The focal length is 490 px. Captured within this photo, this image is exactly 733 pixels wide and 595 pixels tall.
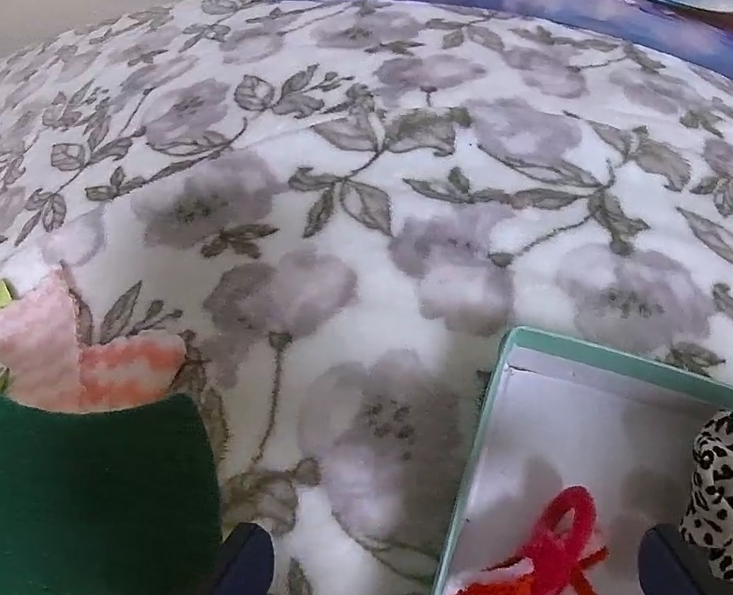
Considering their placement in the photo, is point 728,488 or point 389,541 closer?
point 728,488

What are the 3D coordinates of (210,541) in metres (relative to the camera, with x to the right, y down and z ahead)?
(-0.053, 0.075, 0.138)

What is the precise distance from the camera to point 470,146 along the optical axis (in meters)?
0.244

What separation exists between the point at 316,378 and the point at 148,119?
236 mm

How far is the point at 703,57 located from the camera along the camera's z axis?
28.7 centimetres

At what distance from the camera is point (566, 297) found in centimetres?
19.5

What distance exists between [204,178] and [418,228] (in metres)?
0.114

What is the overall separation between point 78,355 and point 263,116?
6.76 inches

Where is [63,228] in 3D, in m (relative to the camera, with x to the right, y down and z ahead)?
(-0.172, -0.047, 0.236)

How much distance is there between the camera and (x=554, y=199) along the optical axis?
0.729 feet

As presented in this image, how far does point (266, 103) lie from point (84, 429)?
221 millimetres

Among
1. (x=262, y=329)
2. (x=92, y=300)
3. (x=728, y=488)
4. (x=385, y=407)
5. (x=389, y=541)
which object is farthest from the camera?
(x=92, y=300)

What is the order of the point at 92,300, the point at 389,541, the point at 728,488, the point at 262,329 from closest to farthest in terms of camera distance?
the point at 728,488
the point at 389,541
the point at 262,329
the point at 92,300

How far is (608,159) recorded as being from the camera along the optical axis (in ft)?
0.760

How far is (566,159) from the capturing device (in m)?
0.232

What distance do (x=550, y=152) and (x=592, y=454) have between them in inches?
6.14

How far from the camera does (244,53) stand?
1.072 ft

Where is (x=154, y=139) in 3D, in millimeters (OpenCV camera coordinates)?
(-140, -107, 286)

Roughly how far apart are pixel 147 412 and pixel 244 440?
0.044 metres

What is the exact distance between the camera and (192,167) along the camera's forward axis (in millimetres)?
240

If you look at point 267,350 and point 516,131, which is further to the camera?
point 516,131

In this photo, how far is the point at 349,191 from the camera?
0.773ft

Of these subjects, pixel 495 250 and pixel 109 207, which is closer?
pixel 495 250
